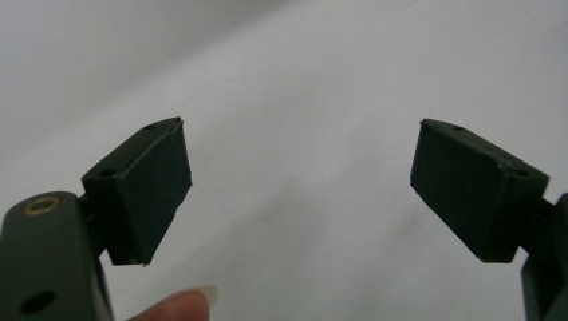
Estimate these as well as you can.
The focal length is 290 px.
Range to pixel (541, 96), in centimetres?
roughly 15.4cm
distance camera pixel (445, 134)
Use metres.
roughly 0.083m
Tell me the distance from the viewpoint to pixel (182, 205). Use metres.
roughly 0.139m
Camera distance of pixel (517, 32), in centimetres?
roughly 17.6cm
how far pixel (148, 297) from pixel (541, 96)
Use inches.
roughly 8.6in
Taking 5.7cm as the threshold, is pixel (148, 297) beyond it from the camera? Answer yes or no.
yes
